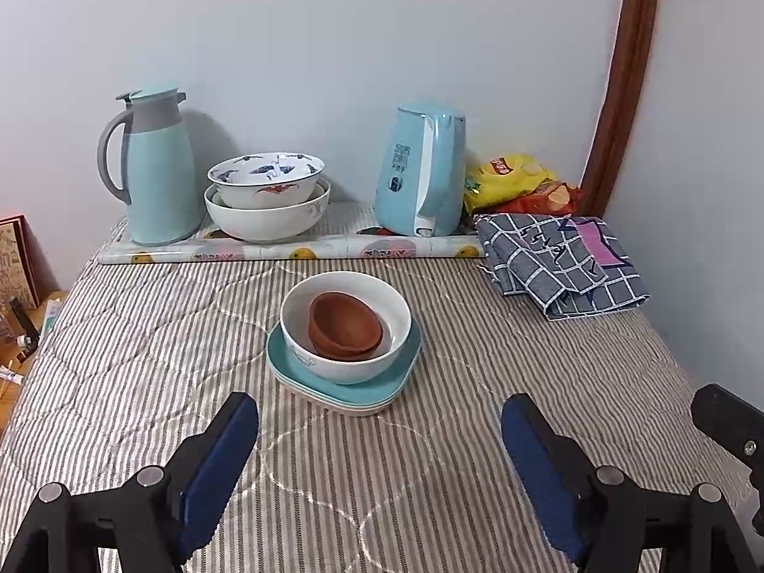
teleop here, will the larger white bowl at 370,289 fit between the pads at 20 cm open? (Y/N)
Y
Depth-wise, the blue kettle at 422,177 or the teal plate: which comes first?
the teal plate
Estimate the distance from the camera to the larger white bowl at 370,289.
39.7 cm
